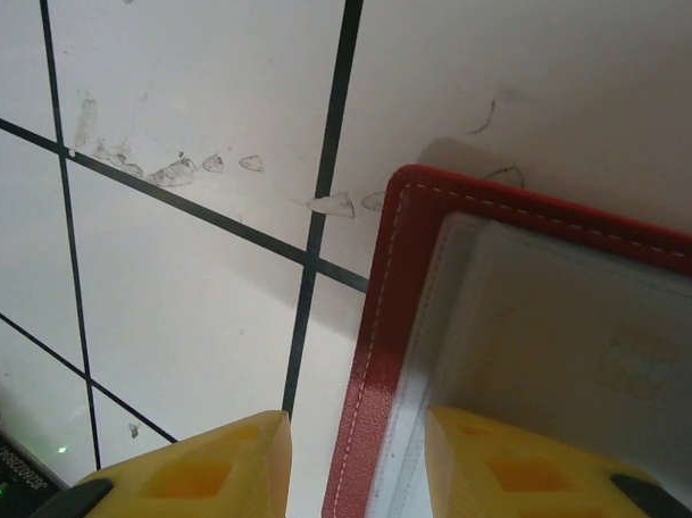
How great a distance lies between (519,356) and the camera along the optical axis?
0.08 meters

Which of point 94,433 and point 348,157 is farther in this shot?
point 94,433

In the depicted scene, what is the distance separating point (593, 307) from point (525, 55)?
4.3cm

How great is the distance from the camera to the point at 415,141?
0.09m

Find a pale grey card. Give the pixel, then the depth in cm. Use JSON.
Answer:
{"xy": [575, 331], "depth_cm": 7.6}

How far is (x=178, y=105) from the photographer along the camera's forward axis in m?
0.12

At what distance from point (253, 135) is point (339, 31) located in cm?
3.2

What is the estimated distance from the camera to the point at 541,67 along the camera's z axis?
2.89 inches

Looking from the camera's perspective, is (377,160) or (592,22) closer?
(592,22)

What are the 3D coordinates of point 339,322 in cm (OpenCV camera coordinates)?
(-0.2, 1.6, 11.2)

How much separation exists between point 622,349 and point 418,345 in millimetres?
36

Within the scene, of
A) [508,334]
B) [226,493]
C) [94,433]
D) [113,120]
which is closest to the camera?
[226,493]

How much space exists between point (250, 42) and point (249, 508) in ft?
0.30

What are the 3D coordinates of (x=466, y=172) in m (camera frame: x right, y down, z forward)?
(0.023, -0.016, 0.085)

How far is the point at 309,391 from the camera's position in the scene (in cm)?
12.5

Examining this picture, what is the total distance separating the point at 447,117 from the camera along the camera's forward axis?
0.08m

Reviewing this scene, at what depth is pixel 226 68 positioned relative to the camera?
4.11 inches

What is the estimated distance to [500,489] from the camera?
0.195 ft
